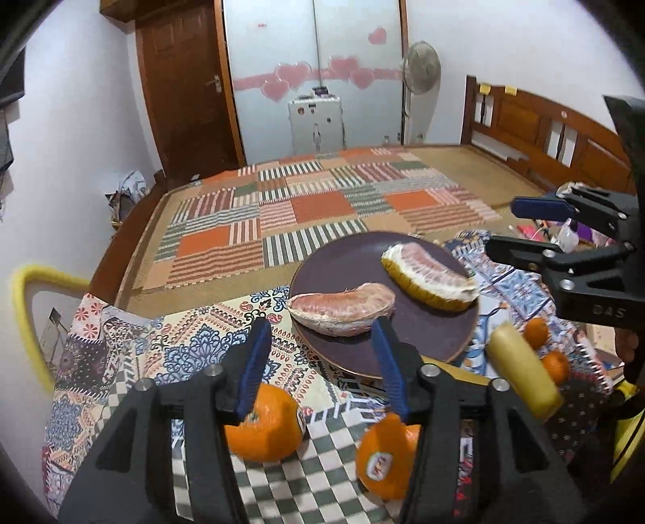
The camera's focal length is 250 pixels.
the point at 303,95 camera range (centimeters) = 151.0
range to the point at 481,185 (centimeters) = 89.7
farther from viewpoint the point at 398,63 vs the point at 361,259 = point at 398,63
